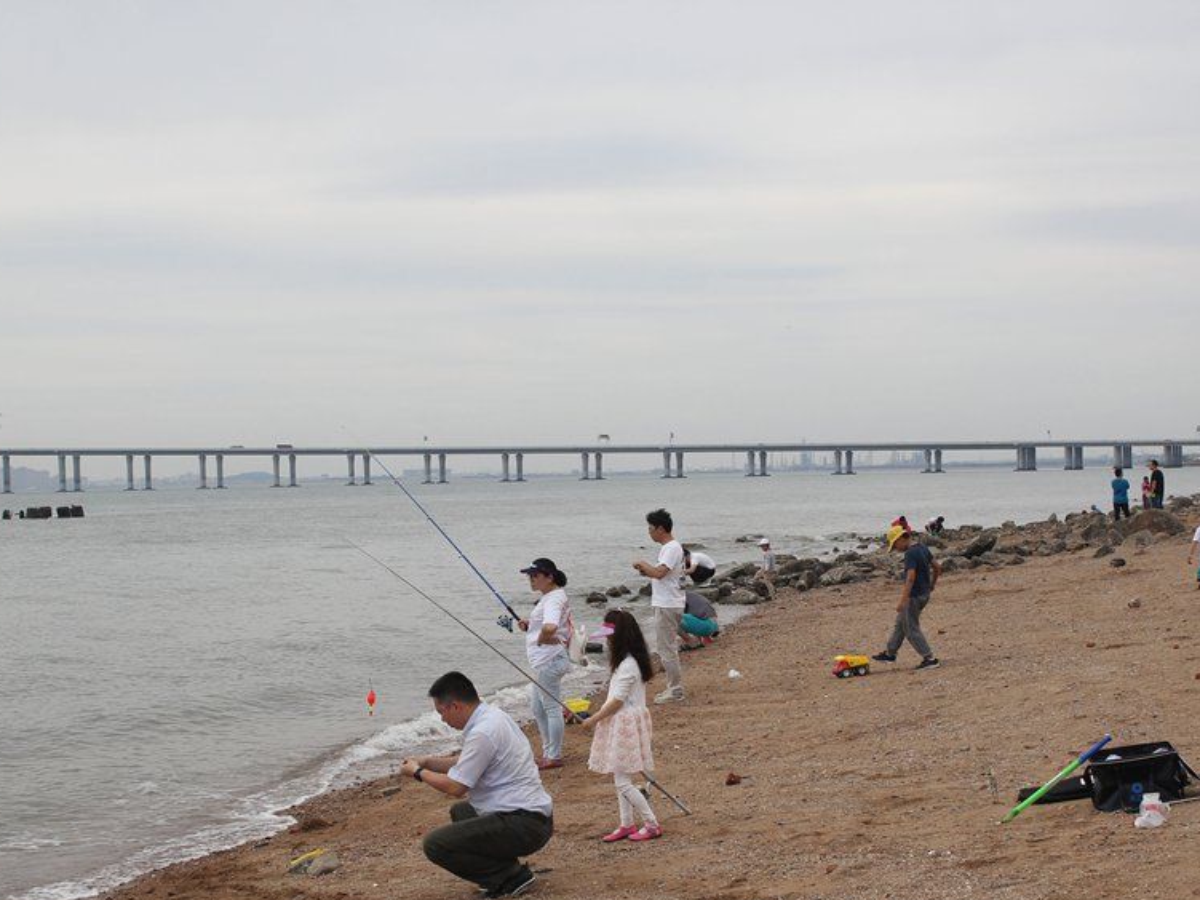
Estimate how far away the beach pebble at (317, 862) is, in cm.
963.3
